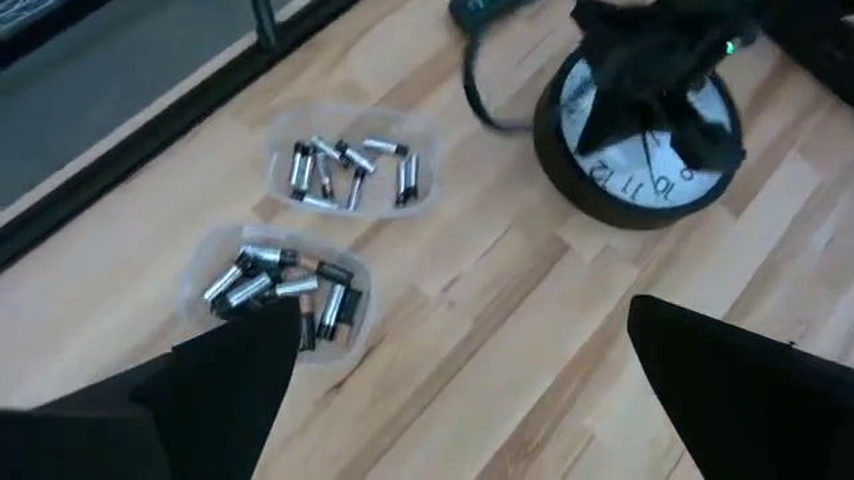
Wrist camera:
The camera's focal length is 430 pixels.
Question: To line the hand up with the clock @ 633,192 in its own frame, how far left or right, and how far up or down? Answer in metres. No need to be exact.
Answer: It's 0.18 metres right and 0.04 metres down in the gripper's frame.

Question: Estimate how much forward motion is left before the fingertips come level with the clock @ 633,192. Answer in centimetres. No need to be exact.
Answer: 31 centimetres in the pointing direction.

